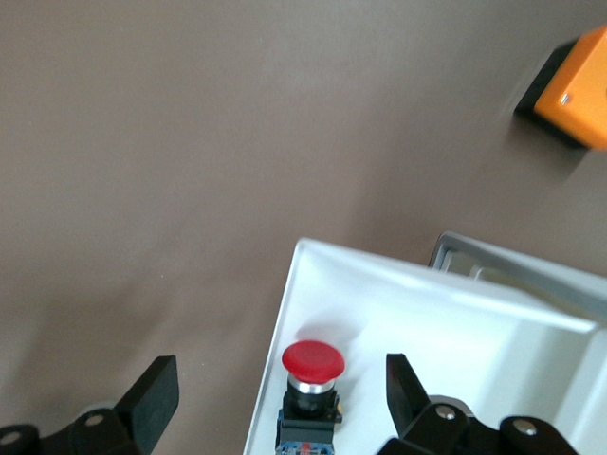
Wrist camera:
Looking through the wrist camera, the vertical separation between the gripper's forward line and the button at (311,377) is 31 millimetres down.
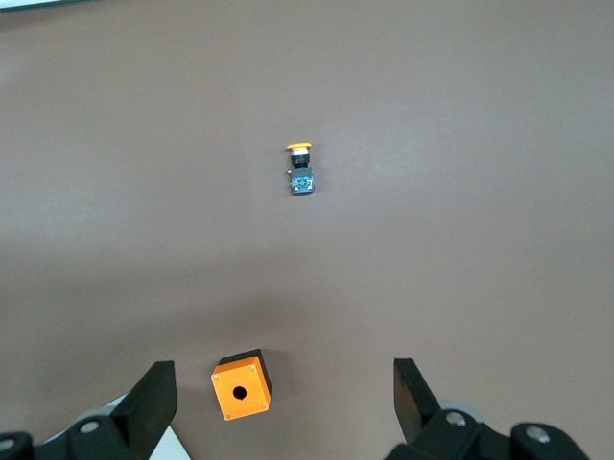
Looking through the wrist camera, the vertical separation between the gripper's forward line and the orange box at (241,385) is 222 millimetres down.
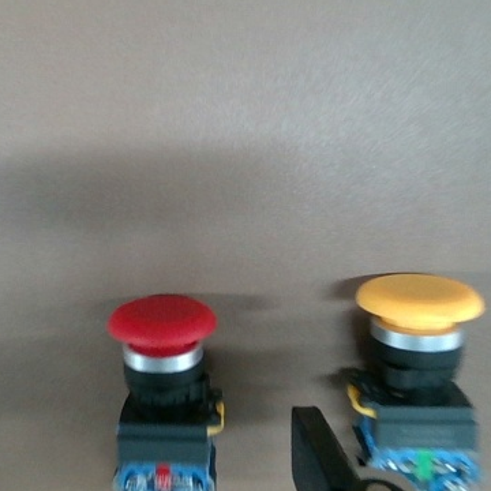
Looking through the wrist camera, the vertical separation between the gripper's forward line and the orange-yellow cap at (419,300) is 34 millimetres up.
